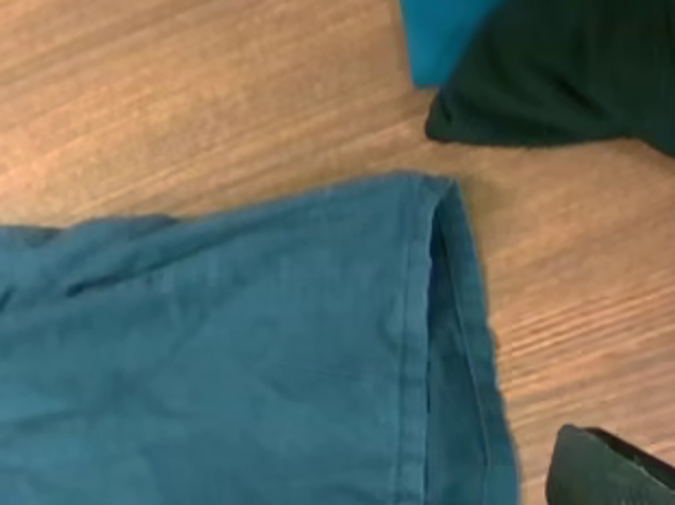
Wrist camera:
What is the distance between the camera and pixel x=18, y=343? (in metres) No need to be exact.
0.33 metres
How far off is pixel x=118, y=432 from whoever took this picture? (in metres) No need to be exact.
0.32 metres
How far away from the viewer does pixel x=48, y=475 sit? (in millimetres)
310 millimetres
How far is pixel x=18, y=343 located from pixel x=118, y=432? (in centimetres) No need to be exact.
7 centimetres
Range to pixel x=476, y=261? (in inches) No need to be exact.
13 inches
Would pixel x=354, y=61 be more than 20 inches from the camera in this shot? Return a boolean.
False
